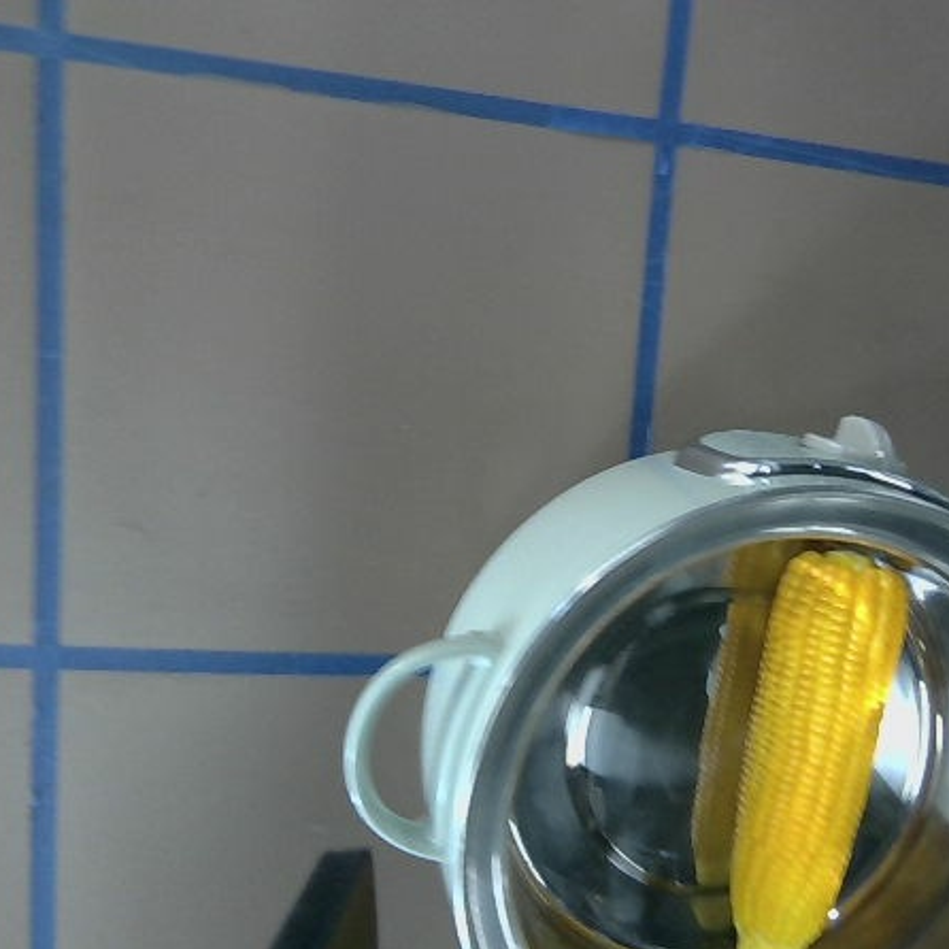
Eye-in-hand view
Sideways adjustment for the corn seen at [837, 618]? (Unit: cm) Answer in a sentence.
Seen from the wrist camera, the corn seen at [837, 618] is offset from the fingertips by 7.7 cm right.

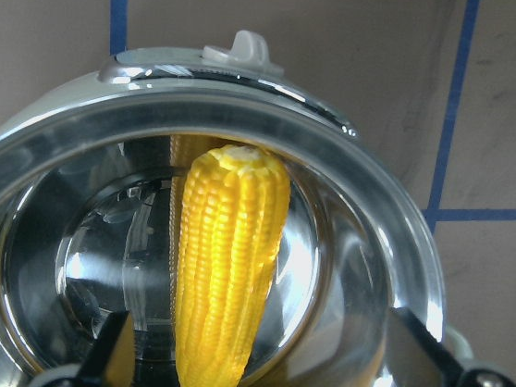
Sideways adjustment for the corn seen at [237, 185]? (Unit: cm) Answer in a sentence.
Seen from the wrist camera, the corn seen at [237, 185] is offset from the fingertips by 0.6 cm left.

